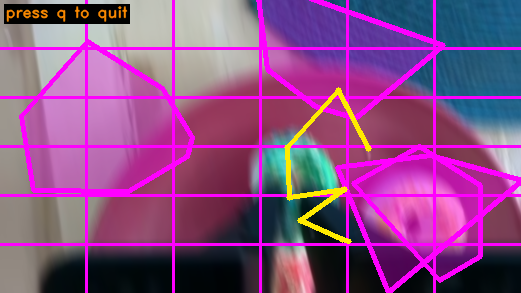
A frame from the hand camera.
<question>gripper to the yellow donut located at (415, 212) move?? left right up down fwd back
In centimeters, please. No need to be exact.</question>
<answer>right: 6, down: 1 and forward: 0</answer>
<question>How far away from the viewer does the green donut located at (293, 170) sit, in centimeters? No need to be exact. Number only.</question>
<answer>11</answer>
